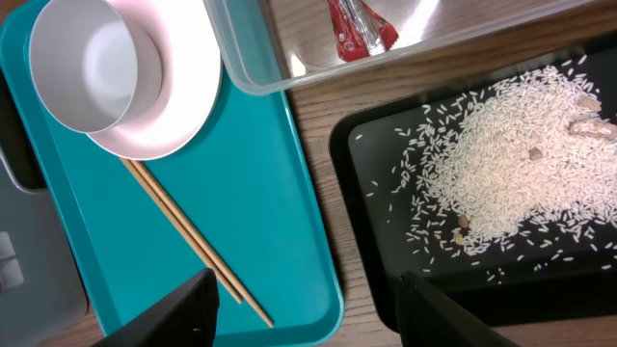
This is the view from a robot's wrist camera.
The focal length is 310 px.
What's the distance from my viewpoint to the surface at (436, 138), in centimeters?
25.9 cm

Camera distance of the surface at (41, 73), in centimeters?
29.2 cm

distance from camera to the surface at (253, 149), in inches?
11.9 in

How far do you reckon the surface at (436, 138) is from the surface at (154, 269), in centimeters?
32.9 cm

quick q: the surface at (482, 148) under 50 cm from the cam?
yes

